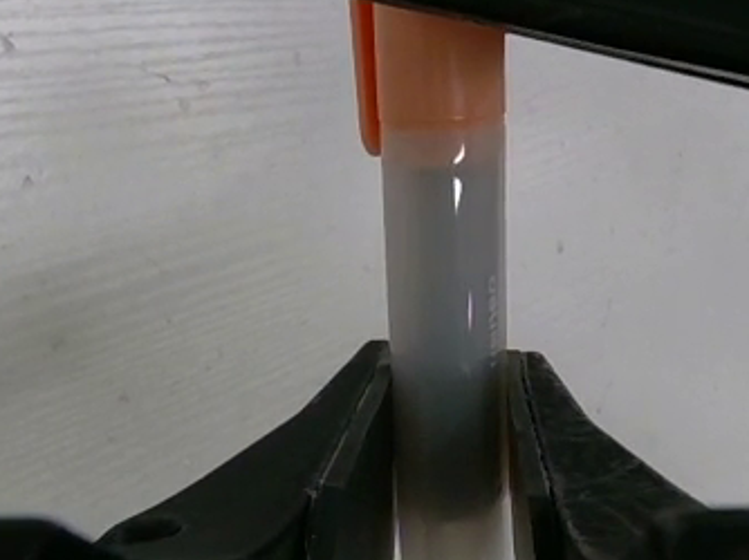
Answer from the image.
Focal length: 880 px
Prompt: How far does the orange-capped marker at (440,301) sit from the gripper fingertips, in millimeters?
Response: 33

